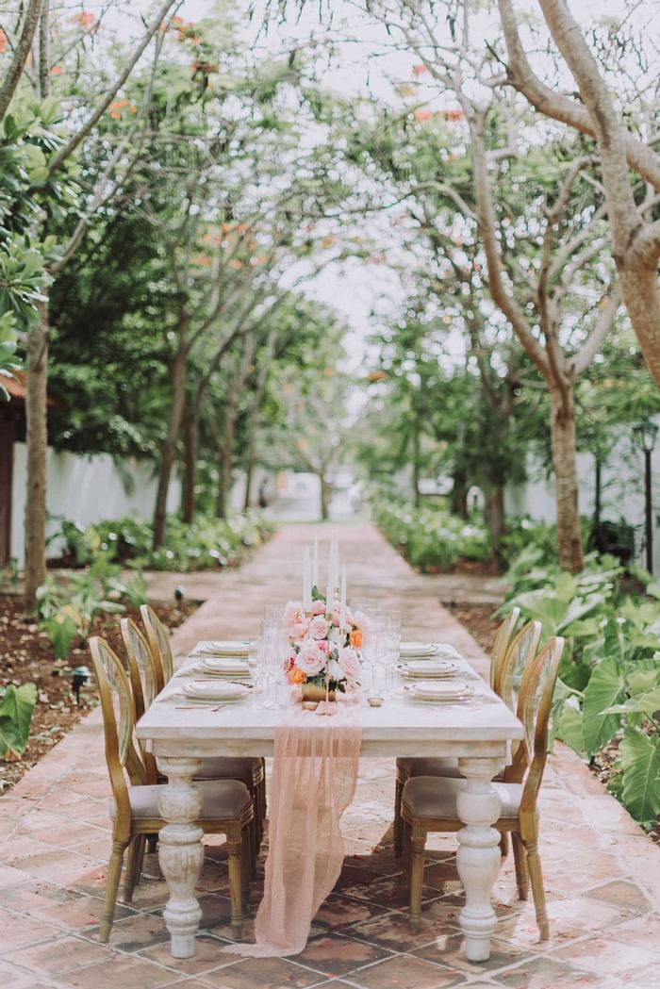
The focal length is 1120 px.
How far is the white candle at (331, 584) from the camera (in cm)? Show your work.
Opposite edges: (333, 557), (329, 614)
Actual size ≈ 21.8 cm
Apparent size = √((333 − 329)² + (614 − 557)²) = 57 px
Depth = focal length × actual size ÷ apparent size = 1120 × 21.8 ÷ 57 = 428.4 cm
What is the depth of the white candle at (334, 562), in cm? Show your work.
Opposite edges: (334, 539), (334, 590)
Actual size ≈ 19.3 cm
Apparent size = 590 − 539 = 51 px
Depth = focal length × actual size ÷ apparent size = 1120 × 19.3 ÷ 51 = 423.8 cm
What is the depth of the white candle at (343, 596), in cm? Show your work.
Opposite edges: (344, 564), (342, 629)
Actual size ≈ 25.0 cm
Apparent size = √((344 − 342)² + (629 − 564)²) = 65 px
Depth = focal length × actual size ÷ apparent size = 1120 × 25.0 ÷ 65 = 430.8 cm
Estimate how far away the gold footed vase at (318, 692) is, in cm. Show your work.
Opposite edges: (301, 693), (335, 693)
Actual size ≈ 13.0 cm
Apparent size = 335 − 301 = 34 px
Depth = focal length × actual size ÷ apparent size = 1120 × 13.0 ÷ 34 = 428.2 cm
